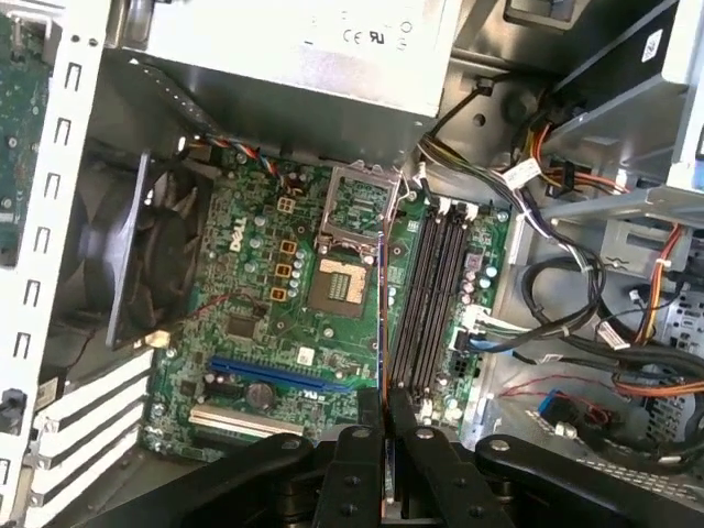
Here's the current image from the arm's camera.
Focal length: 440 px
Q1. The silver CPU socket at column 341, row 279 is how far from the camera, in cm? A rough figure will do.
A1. Approx. 33 centimetres.

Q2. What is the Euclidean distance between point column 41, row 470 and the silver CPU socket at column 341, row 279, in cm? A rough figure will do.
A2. Approx. 21 centimetres.

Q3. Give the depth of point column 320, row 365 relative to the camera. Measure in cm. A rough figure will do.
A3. Approx. 34 centimetres.

